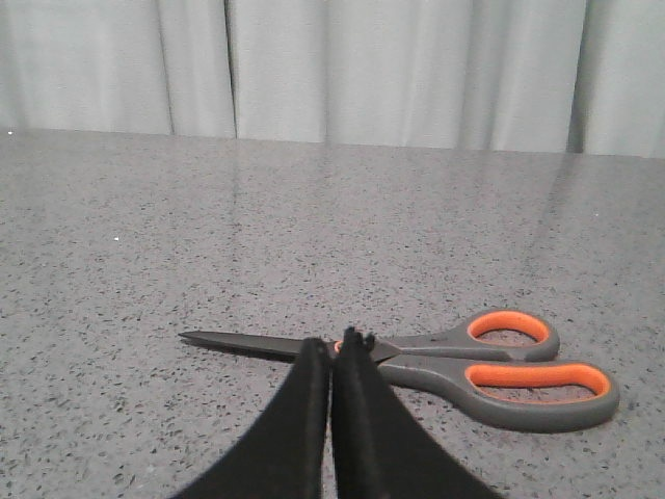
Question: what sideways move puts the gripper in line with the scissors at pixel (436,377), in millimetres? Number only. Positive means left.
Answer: -48

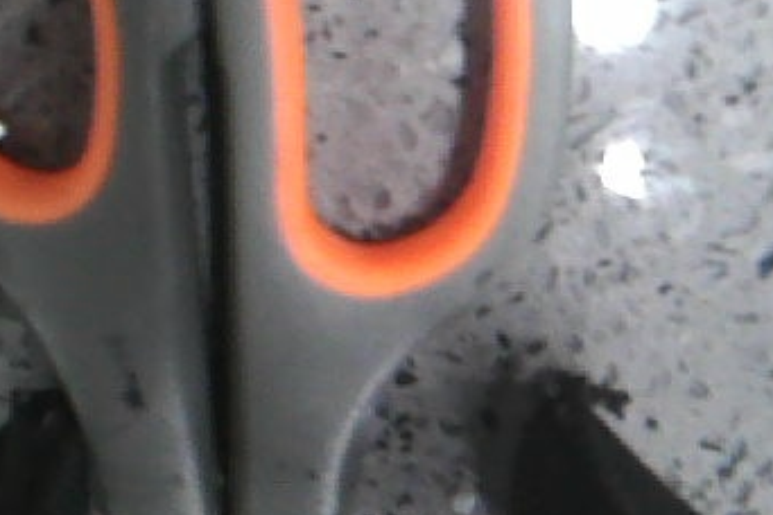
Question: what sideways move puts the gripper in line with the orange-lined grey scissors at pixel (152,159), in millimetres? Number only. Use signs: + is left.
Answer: 15

